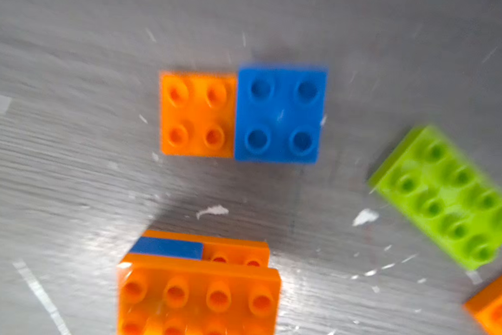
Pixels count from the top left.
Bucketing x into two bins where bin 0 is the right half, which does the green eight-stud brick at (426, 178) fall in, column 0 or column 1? column 0
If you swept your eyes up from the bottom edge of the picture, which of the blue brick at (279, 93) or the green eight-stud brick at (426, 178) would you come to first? the green eight-stud brick
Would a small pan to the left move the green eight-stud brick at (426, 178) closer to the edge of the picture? yes
